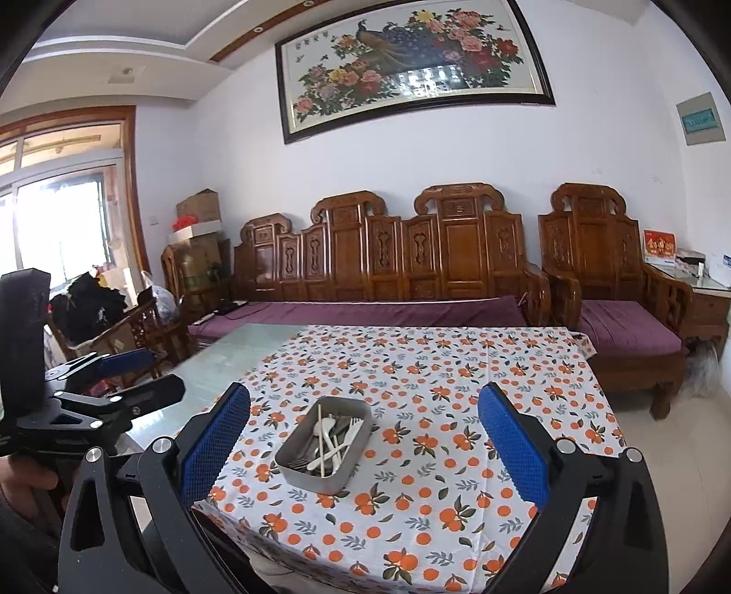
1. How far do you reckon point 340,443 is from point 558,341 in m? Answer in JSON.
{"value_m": 0.70}
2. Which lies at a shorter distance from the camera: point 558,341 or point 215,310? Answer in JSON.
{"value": "point 558,341"}
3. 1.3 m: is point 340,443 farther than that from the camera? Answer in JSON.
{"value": false}
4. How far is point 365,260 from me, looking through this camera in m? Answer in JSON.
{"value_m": 1.72}
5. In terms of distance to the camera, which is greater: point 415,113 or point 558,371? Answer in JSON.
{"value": "point 415,113"}
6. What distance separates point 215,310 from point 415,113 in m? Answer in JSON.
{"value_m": 1.97}
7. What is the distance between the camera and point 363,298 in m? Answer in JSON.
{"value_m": 1.75}
